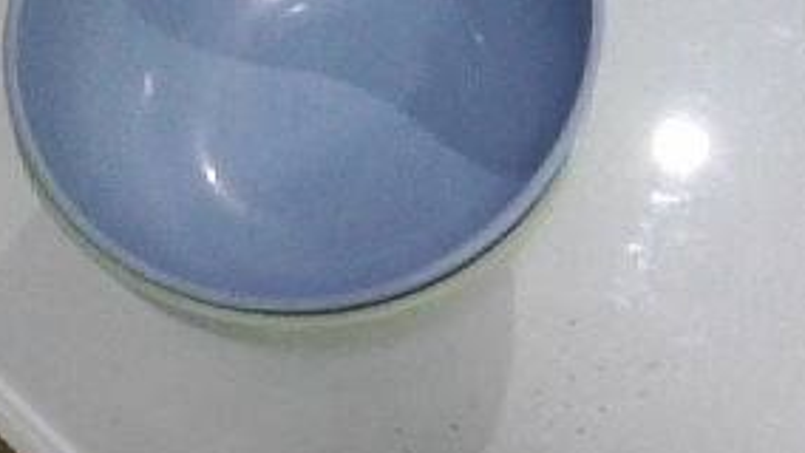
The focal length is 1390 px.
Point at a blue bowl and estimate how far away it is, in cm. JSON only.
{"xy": [301, 4], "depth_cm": 37.4}
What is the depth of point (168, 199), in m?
0.35
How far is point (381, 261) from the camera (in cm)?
35.3
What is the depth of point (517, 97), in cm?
34.7
